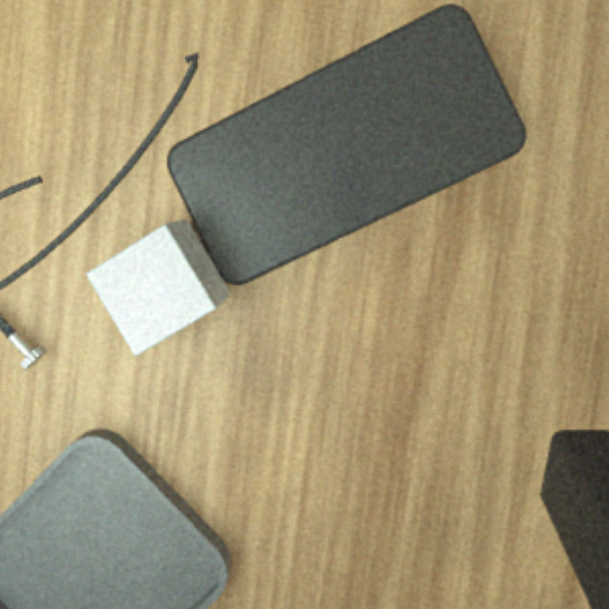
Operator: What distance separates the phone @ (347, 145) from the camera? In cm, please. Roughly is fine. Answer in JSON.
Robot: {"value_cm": 35}
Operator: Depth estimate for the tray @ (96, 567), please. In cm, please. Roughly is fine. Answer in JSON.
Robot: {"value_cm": 39}
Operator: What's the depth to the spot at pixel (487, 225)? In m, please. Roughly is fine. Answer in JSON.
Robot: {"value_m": 0.36}
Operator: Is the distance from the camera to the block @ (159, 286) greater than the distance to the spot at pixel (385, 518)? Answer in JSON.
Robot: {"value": false}
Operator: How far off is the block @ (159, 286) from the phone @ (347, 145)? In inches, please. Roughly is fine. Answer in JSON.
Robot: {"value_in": 4}
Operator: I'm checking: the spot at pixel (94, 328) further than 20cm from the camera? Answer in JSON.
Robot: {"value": true}
